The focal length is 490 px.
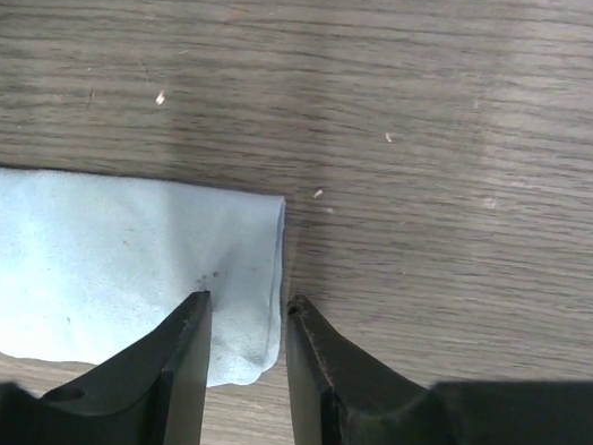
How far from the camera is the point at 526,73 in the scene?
12.3 cm

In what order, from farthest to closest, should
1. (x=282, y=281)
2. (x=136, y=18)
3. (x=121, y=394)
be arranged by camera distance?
1. (x=282, y=281)
2. (x=136, y=18)
3. (x=121, y=394)

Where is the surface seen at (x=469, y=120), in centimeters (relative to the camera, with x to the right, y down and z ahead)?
(4.3, -2.5, 12.8)

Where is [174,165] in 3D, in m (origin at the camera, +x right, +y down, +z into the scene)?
(-0.034, -0.016, 0.135)

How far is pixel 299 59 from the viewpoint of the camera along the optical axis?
4.90 inches

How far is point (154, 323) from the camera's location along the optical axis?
0.153 metres

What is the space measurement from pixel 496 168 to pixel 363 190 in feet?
0.111

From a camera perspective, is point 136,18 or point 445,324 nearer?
point 136,18

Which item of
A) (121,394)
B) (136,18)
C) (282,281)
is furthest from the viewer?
(282,281)

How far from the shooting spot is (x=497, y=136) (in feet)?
0.423

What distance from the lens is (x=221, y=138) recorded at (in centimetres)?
13.2

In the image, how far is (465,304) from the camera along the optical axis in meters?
0.146

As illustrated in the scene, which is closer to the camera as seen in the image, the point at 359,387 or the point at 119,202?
the point at 359,387

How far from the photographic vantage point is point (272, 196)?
5.40 inches

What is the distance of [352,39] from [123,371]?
0.302ft

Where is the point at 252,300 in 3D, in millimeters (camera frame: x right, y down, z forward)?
(-13, 24, 147)

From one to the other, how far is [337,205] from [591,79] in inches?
2.63

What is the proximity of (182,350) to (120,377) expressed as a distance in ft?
0.056

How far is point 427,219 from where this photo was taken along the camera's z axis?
13.7cm

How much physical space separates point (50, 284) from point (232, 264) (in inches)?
2.38

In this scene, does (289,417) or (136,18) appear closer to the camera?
(136,18)

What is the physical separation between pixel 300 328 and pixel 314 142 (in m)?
0.050

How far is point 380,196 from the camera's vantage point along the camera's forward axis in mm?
136
